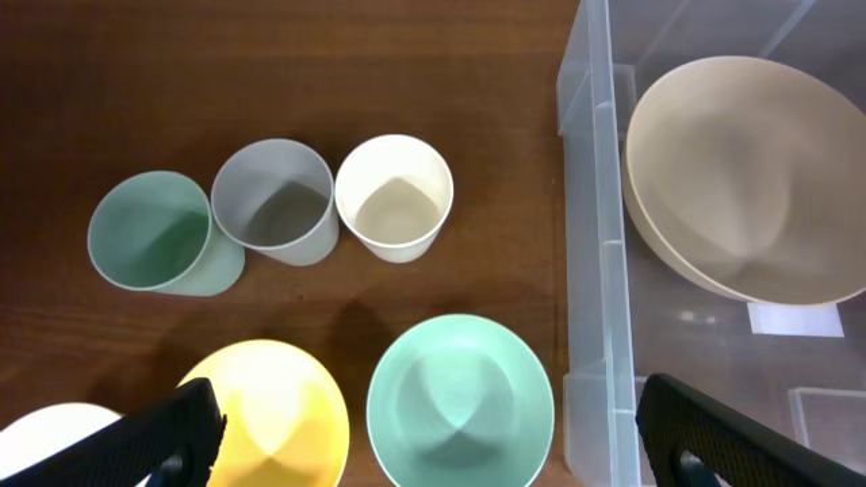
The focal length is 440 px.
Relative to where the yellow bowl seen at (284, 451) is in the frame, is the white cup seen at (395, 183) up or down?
up
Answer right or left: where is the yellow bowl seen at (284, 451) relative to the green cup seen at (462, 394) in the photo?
left
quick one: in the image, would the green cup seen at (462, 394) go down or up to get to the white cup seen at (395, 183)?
up
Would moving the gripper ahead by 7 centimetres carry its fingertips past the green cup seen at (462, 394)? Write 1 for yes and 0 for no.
0
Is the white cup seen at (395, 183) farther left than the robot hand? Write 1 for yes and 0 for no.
1
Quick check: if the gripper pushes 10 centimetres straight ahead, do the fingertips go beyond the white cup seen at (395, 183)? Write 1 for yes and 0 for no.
0
